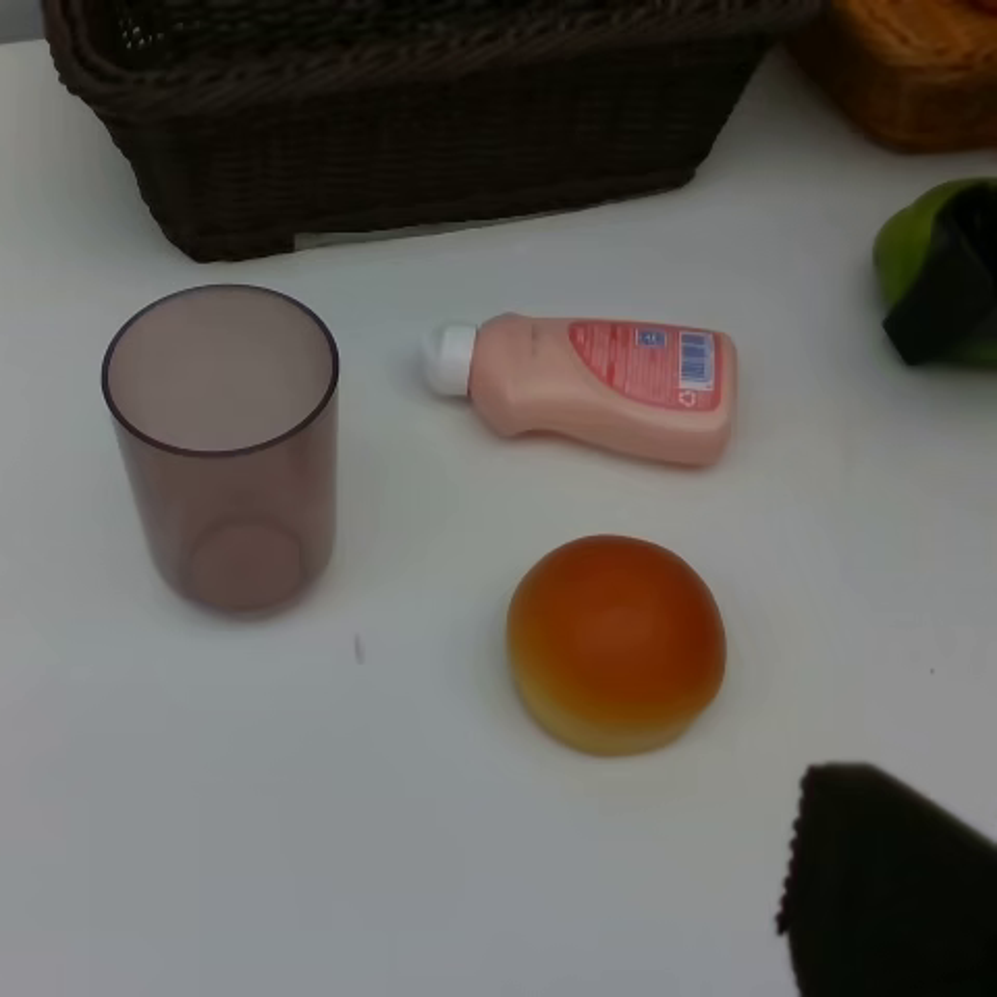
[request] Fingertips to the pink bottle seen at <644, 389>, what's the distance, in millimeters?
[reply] 347 mm
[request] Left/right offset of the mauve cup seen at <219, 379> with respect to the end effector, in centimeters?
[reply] left 4 cm
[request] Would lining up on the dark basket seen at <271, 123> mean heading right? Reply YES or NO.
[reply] NO
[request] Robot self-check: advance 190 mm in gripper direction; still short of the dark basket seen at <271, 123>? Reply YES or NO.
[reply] YES
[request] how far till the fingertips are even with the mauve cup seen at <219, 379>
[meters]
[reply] 0.27 m
